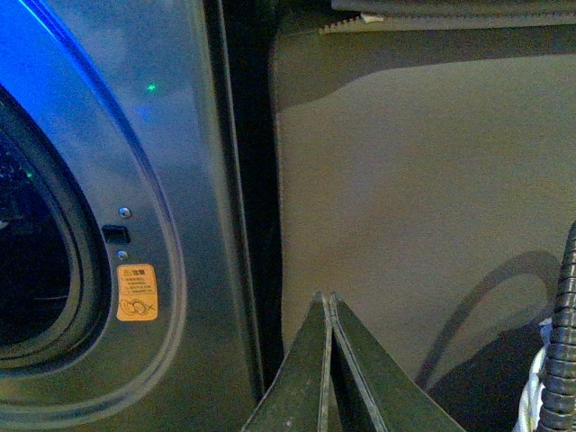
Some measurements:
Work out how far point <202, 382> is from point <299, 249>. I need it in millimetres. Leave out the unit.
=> 167
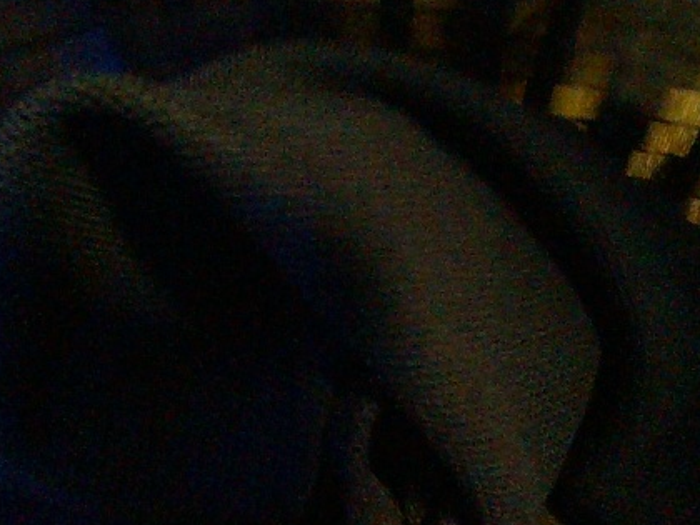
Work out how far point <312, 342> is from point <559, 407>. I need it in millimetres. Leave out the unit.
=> 30
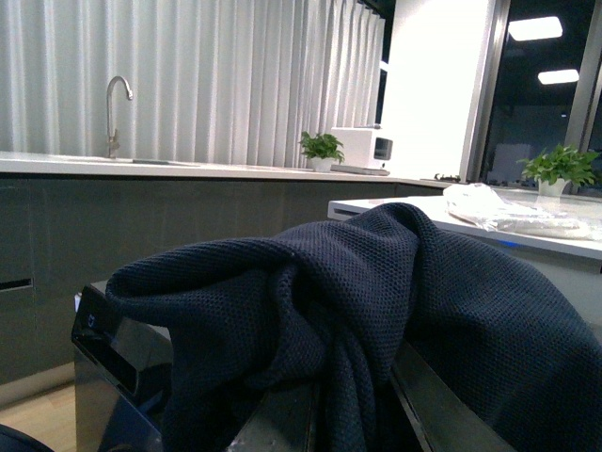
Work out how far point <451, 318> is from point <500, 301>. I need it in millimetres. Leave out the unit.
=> 14
